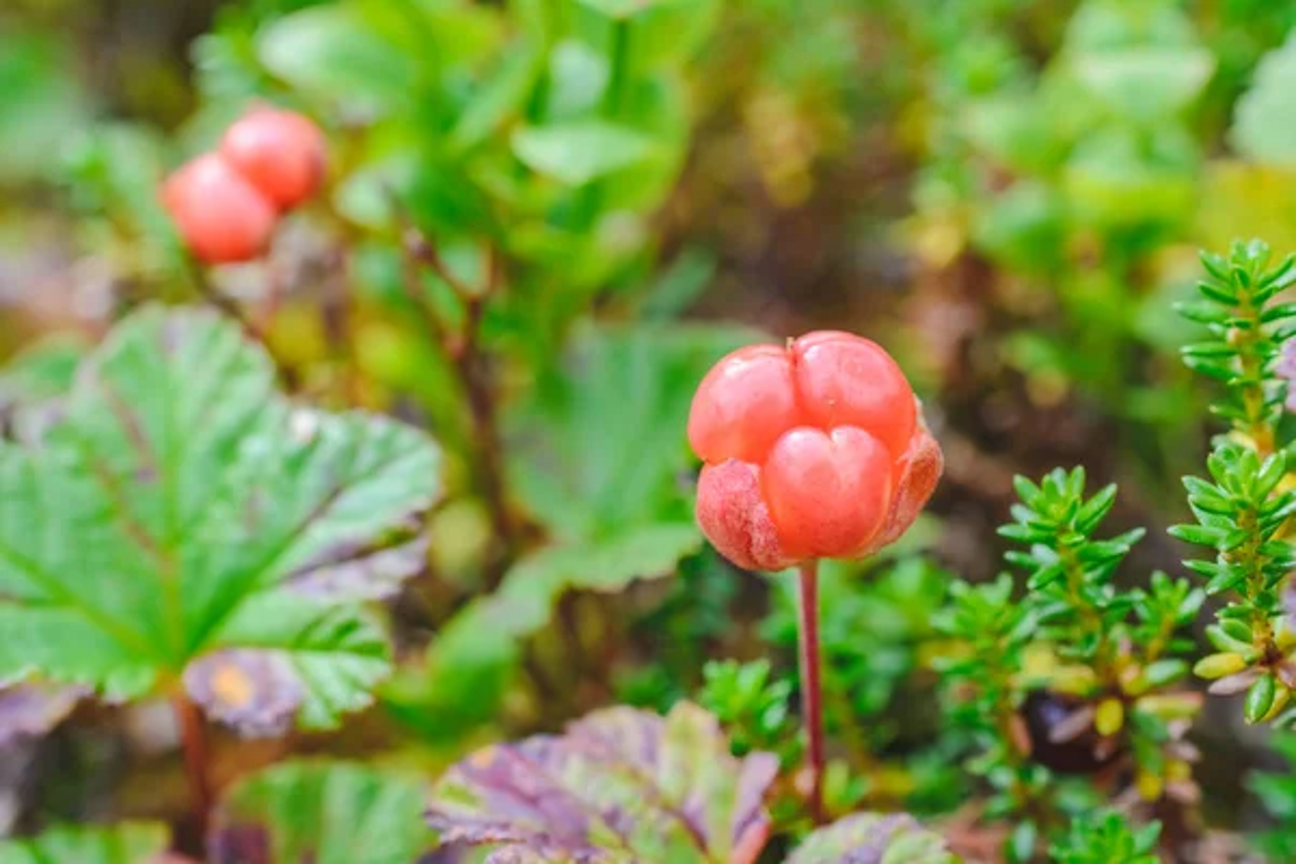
Query: I'm trying to tell which is farther from the camera, the twig near (469, 381) or the small green sprig near (1109, 629).
Result: twig
Query: camera to the berry stem near (813, 685) distance pls
Report lengths in centimeters. No need to be exact. Number only.
Result: 15
Query: How far apart are the small green sprig near (1109, 629) and the serrated green leaf near (517, 618) in real space, point to point? Report lengths in centimeters. No need to be exact. Number only.
Result: 6
